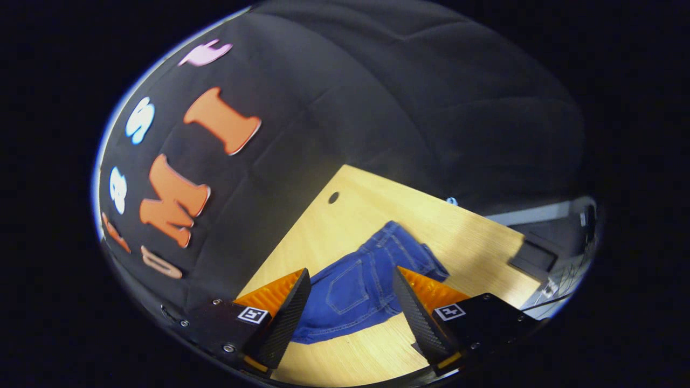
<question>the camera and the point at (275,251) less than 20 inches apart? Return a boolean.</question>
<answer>false</answer>
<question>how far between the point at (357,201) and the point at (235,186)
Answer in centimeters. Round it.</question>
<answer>About 43 centimeters.</answer>
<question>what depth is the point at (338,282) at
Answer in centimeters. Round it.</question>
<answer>36 centimeters, roughly.</answer>
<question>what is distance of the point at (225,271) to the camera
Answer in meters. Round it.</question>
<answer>Roughly 0.60 meters.</answer>
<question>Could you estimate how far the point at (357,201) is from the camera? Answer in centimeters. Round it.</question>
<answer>Maybe 53 centimeters.</answer>
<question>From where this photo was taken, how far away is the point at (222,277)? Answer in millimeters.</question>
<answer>It's about 600 millimeters away.</answer>
